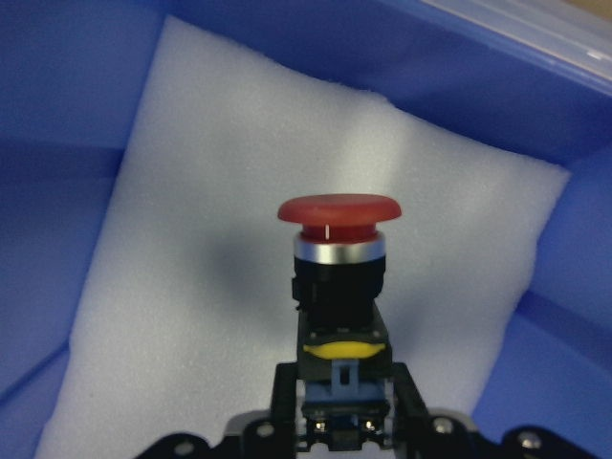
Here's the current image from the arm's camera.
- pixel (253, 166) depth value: 18 cm
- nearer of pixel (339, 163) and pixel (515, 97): pixel (515, 97)
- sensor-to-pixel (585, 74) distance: 14 cm
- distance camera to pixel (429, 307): 19 cm
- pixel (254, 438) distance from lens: 11 cm
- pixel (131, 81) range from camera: 16 cm
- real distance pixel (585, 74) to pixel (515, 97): 2 cm
